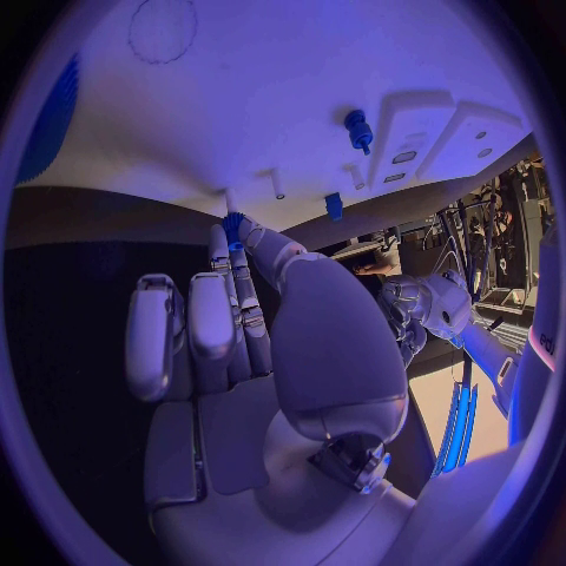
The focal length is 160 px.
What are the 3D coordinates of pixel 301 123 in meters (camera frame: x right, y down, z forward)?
(0.013, -0.075, 0.075)

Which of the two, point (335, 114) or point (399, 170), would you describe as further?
point (399, 170)

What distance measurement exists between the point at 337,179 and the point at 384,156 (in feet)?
0.177

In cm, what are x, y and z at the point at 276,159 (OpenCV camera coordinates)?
(-0.2, -7.2, 10.3)

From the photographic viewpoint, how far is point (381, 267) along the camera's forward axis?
5.501 feet

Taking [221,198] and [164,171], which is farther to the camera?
[221,198]

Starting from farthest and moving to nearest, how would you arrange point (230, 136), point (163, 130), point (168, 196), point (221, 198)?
point (221, 198) > point (168, 196) > point (230, 136) > point (163, 130)

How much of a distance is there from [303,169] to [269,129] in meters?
0.053

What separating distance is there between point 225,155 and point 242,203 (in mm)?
67

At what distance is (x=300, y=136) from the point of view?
85 mm

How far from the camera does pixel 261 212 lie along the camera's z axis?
0.612 ft

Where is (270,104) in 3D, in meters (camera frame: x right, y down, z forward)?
(-0.004, -0.071, 0.060)

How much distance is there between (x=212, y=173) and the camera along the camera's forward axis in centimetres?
9.8

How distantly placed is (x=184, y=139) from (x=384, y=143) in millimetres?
131

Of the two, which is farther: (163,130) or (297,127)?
(297,127)

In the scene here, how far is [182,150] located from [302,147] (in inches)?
3.07

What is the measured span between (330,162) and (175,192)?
5.02 inches

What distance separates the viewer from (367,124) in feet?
0.222

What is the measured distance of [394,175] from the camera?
0.126 metres

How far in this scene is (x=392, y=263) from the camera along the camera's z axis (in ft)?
5.098

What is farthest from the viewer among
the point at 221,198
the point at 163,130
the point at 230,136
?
the point at 221,198

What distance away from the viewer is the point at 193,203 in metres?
0.124

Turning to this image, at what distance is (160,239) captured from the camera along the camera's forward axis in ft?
0.599
